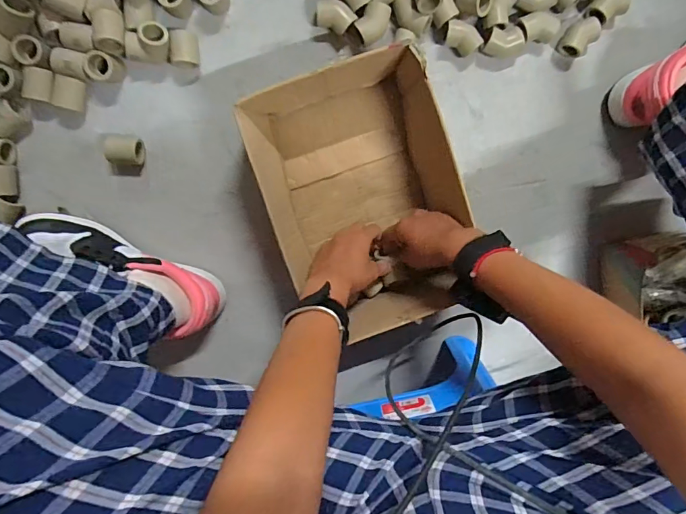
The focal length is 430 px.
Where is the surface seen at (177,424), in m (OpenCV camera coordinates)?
(-0.113, 0.115, 0.314)

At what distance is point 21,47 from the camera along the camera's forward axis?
54.3 centimetres

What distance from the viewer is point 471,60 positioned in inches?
23.10

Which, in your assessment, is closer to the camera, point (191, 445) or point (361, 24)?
point (191, 445)

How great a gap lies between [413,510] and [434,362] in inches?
13.86

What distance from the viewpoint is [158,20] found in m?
0.552

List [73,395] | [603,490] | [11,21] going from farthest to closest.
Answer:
1. [11,21]
2. [603,490]
3. [73,395]

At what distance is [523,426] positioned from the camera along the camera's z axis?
36.9 cm

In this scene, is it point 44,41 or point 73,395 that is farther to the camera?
point 44,41

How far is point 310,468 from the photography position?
283mm

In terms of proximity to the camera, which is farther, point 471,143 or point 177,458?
point 471,143

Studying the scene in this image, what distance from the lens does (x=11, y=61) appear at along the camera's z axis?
54.6cm

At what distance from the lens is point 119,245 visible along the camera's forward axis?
55.8 centimetres

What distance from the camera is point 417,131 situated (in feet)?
1.798

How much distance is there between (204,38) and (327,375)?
18.37 inches

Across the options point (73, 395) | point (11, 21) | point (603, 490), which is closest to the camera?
point (73, 395)

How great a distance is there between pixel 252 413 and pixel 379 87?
0.433 metres

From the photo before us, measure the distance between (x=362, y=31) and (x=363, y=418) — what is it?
0.464 m

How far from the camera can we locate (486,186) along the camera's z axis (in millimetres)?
626

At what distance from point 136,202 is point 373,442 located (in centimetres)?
44.6

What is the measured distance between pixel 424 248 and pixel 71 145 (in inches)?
19.19

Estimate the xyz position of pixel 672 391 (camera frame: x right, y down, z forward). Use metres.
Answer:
(0.200, 0.081, 0.252)

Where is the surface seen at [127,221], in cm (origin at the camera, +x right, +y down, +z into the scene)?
(-29.6, -5.1, 62.3)
